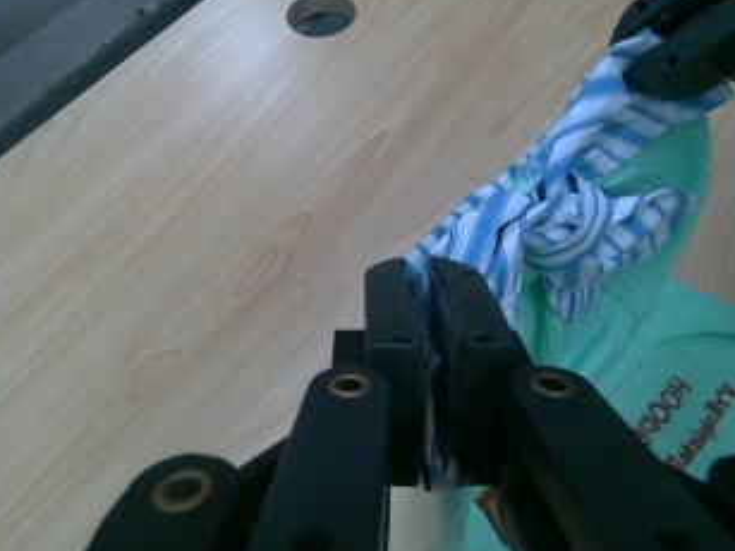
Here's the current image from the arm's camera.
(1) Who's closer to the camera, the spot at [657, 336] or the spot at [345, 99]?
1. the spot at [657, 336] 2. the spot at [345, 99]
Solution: 1
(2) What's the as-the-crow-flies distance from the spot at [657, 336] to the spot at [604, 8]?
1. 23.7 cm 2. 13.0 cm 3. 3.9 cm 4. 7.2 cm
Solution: 1
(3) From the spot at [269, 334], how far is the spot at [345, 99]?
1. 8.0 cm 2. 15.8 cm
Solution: 2
